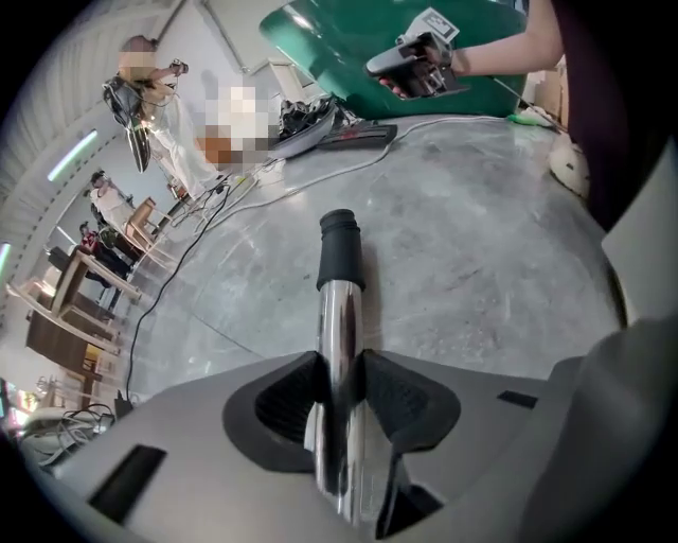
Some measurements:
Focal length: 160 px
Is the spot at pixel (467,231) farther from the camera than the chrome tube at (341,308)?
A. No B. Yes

B

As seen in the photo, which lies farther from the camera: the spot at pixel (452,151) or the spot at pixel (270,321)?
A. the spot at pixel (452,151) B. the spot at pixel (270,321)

A

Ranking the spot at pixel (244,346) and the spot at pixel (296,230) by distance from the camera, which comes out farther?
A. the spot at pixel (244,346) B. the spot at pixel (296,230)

B

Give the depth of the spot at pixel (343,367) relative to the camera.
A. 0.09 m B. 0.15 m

A

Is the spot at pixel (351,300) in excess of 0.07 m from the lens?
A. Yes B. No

A

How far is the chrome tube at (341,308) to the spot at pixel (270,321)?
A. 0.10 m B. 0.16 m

A

